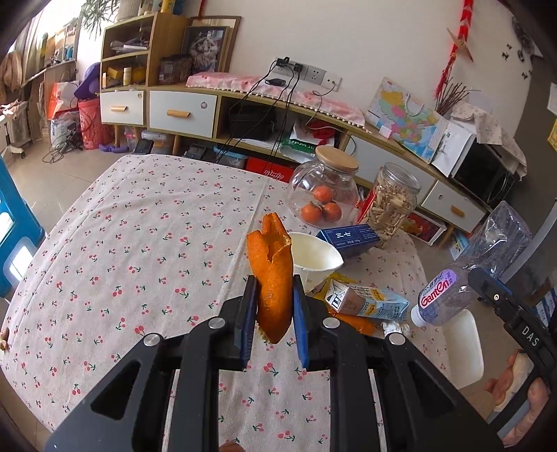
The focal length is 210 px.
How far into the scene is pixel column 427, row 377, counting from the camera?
Approx. 0.043 meters.
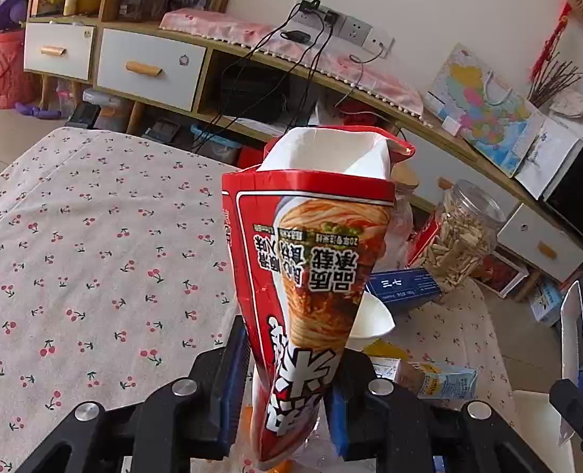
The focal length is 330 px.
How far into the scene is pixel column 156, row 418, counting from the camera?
Approx. 0.061 meters.
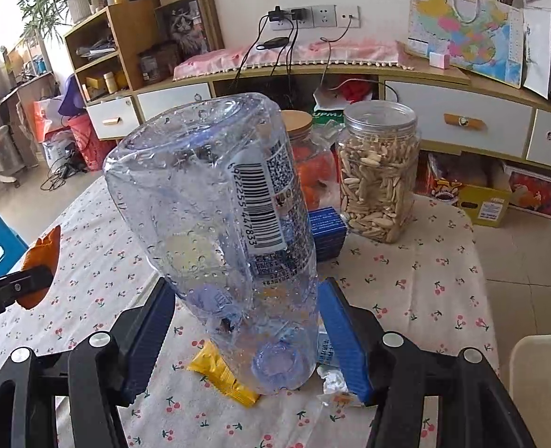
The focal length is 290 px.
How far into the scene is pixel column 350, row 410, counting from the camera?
Approx. 0.203 meters.
